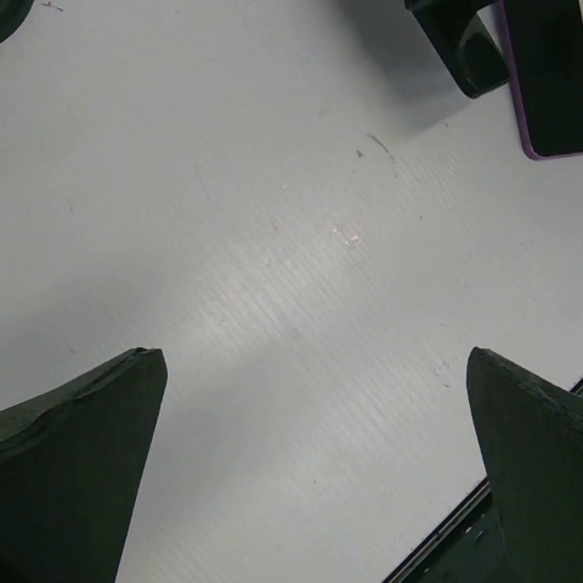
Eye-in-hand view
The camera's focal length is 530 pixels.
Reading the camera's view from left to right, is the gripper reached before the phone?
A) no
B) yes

B)

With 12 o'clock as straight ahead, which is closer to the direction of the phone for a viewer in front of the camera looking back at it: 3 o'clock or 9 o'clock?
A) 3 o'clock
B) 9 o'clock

B)

